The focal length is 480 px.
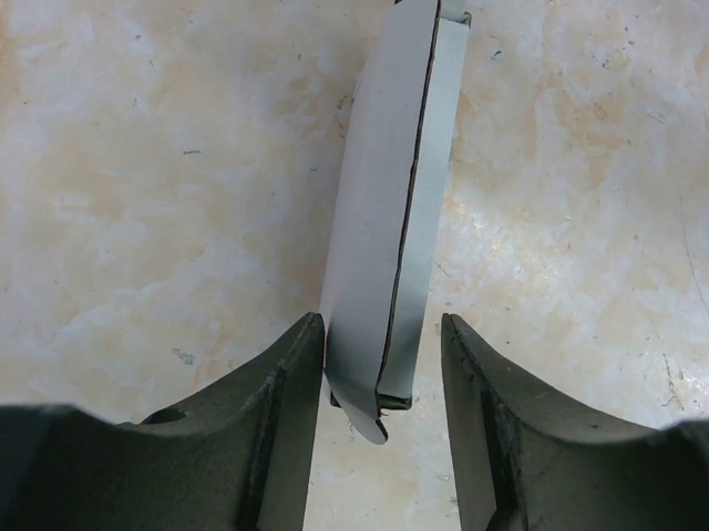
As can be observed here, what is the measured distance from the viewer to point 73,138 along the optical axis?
0.698ft

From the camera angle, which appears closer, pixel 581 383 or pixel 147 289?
pixel 147 289

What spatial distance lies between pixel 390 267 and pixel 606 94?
0.20 metres

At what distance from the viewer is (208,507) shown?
58mm

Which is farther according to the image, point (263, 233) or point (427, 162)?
point (263, 233)

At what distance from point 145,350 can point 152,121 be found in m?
0.10

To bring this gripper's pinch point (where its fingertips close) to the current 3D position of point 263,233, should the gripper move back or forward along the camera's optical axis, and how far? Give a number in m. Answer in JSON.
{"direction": "forward", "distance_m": 0.072}

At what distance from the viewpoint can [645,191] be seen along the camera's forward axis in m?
0.24

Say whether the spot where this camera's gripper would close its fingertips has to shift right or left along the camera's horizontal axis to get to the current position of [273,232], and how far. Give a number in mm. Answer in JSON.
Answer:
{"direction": "left", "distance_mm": 45}

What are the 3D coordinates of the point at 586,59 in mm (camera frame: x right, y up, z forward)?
(122, 109, 243)

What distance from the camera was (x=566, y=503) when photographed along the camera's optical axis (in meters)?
0.05

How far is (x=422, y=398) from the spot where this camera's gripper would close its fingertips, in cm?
9.3

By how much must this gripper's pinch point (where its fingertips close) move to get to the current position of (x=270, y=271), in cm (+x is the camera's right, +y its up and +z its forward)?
(-4.6, 1.7, 7.1)

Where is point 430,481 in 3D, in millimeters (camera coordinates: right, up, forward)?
(36, -103, 226)

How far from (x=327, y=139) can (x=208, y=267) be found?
8.0 centimetres

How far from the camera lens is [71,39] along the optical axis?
214 mm

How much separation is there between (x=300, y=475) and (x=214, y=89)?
0.579ft

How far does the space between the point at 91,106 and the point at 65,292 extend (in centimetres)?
8.2

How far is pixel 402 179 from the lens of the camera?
4.67 inches

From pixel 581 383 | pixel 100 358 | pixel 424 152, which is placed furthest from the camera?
pixel 581 383

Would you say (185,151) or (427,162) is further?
(185,151)

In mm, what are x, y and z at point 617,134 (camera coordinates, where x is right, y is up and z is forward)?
(139, 69, 244)

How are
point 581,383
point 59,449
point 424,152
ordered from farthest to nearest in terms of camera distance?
1. point 581,383
2. point 424,152
3. point 59,449

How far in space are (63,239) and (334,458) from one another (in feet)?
0.50

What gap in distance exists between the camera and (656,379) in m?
0.24

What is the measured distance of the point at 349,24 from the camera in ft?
0.75

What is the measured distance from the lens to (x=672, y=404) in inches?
9.54
